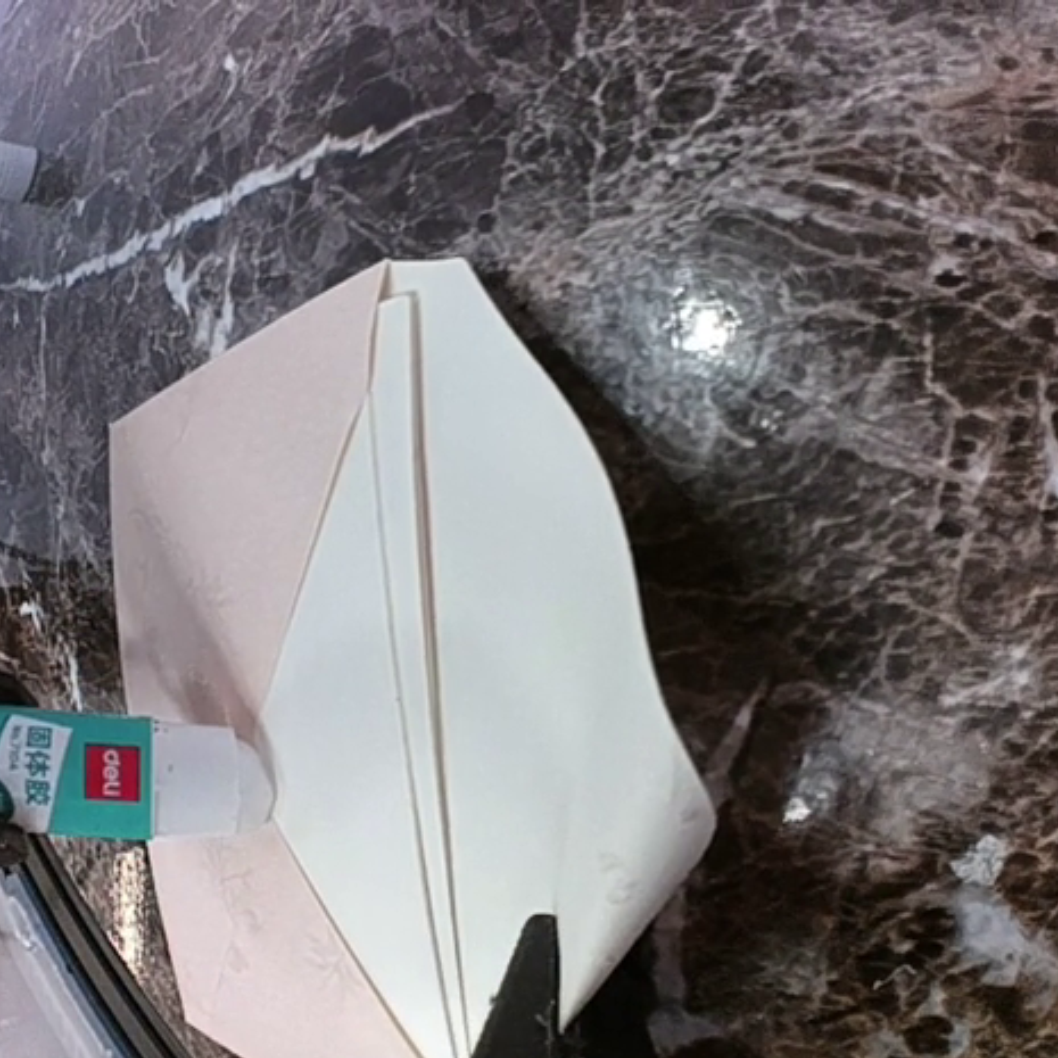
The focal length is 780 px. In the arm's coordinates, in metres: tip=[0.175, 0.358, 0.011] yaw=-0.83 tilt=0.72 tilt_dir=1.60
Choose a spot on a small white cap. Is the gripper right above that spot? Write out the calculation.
Small white cap: at (5, 164)
Spot straight below the gripper: (576, 934)
Offset right in the image ≈ -0.266 m
Offset up in the image ≈ 0.210 m
Image right, in the arm's axes = (cos(yaw), sin(yaw)) = (cos(-0.83), sin(-0.83)) = (0.675, -0.738)
Image up, in the arm's axes = (-sin(yaw), cos(yaw)) = (0.738, 0.675)
Move = offset right × image right + offset up × image up = -0.266 × (0.675, -0.738) + 0.210 × (0.738, 0.675) = (-0.025, 0.338) m
Goal = tip + move = (0.175, 0.358) + (-0.025, 0.338) = (0.150, 0.696) m
Distance to move = √((-0.025)² + 0.338²) = 0.339 m
Lined up (within 0.02 m)? 0.339 ≥ 0.02, so no
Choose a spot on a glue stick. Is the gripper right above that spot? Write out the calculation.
Glue stick: at (37, 763)
Spot straight below the gripper: (576, 934)
Offset right in the image ≈ -0.082 m
Offset up in the image ≈ 0.015 m
Image right, in the arm's axes = (cos(yaw), sin(yaw)) = (cos(-0.83), sin(-0.83)) = (0.675, -0.738)
Image up, in the arm's axes = (-sin(yaw), cos(yaw)) = (0.738, 0.675)
Move = offset right × image right + offset up × image up = -0.082 × (0.675, -0.738) + 0.015 × (0.738, 0.675) = (-0.044, 0.071) m
Goal = tip + move = (0.175, 0.358) + (-0.044, 0.071) = (0.131, 0.429) m
Distance to move = √((-0.044)² + 0.071²) = 0.084 m
Lined up (within 0.02 m)? 0.084 ≥ 0.02, so no
